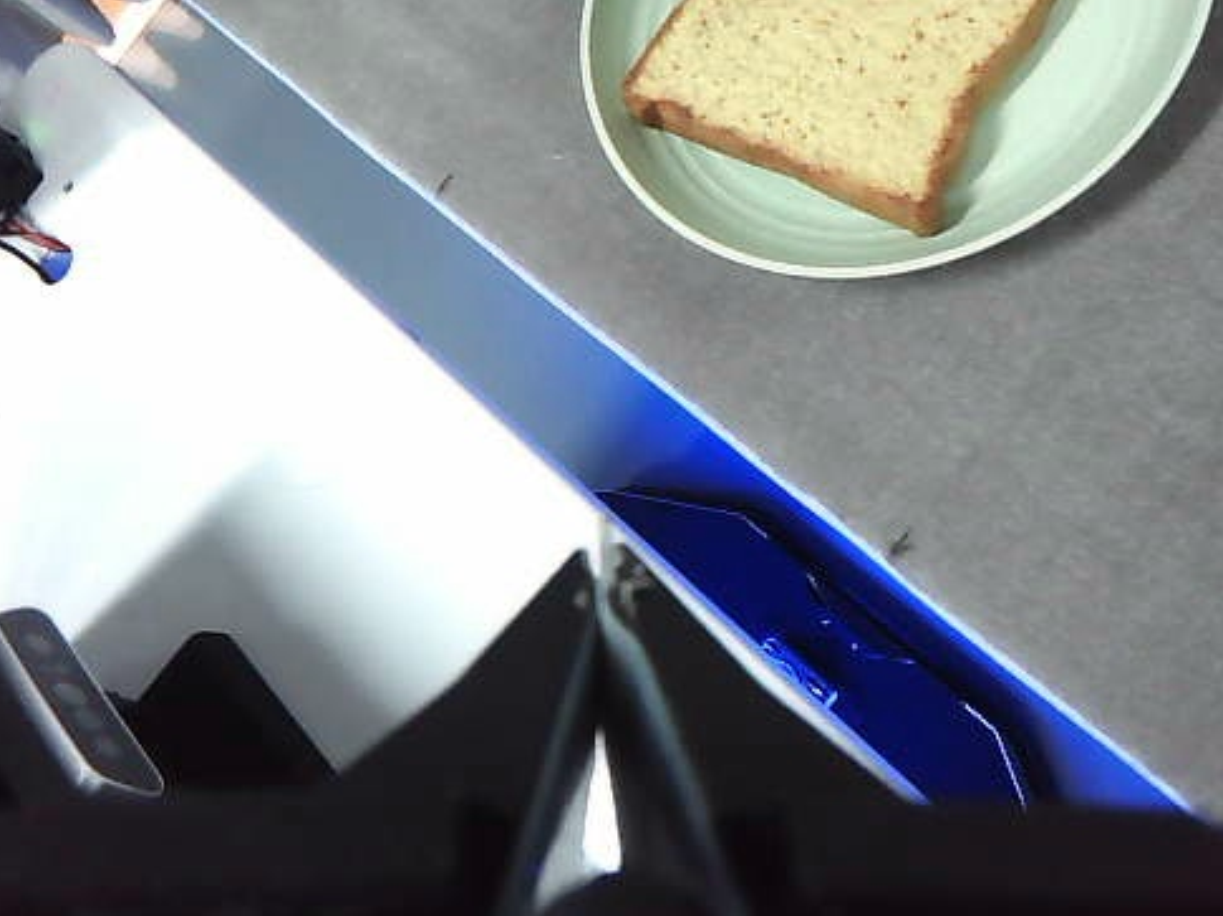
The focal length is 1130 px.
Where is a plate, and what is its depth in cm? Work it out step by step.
Location: (1153, 36)
Edge pixels: (583, 17), (1206, 17)
Size in pixels = 1206 - 583 = 623 px
Actual size ≈ 19.9 cm
Distance from the camera = focal length · actual size / size in pixels = 1130 · 19.9 / 623 = 36.1 cm
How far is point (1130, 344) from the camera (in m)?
0.32
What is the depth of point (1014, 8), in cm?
34.0
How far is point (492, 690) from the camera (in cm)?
9.4
